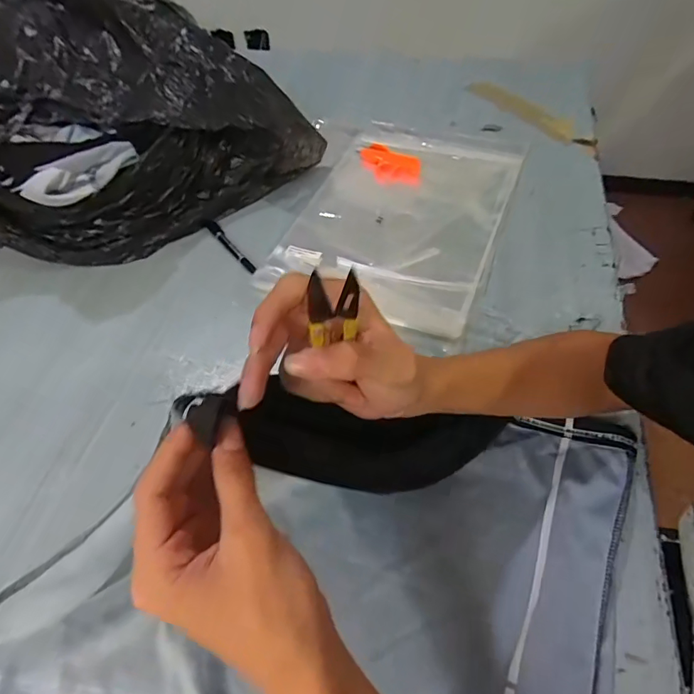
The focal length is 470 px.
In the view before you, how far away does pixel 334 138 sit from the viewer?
78.3cm

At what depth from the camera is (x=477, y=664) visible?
1.110 feet

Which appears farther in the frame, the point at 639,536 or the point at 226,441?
the point at 639,536

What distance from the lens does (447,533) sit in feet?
1.306

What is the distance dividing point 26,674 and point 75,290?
43.6cm

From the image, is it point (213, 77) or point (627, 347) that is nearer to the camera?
point (627, 347)

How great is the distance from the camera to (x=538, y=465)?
42.1 cm

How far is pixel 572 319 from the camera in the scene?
53.4 centimetres

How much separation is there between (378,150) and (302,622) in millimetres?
697

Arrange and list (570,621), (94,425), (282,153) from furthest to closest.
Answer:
(282,153), (94,425), (570,621)

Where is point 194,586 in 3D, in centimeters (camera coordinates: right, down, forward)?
(-6.6, 10.3, 20.2)

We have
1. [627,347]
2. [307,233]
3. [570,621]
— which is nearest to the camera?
[570,621]

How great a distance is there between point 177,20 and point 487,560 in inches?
30.34

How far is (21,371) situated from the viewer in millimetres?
521

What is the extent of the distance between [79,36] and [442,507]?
79.6cm

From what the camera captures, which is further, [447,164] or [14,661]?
[447,164]

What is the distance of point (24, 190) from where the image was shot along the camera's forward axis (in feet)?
1.763

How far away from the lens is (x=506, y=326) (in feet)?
1.727

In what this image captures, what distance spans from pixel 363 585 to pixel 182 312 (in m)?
0.360

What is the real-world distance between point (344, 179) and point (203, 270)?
272mm

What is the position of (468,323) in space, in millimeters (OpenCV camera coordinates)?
(134, -26, 521)

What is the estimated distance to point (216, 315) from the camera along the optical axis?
56.4 cm

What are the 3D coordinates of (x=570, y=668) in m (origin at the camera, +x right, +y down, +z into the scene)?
(0.159, 0.229, 0.336)
